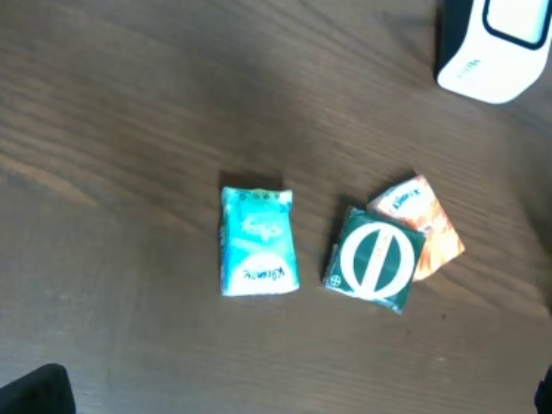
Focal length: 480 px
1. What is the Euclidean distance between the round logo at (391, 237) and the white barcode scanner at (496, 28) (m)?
0.214 m
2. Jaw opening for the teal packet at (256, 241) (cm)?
4.9 cm
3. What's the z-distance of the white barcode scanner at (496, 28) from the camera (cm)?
41.5 cm
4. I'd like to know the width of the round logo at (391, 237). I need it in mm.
56 mm
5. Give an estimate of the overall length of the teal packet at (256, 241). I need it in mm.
72 mm
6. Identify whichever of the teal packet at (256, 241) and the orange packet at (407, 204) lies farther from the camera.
the orange packet
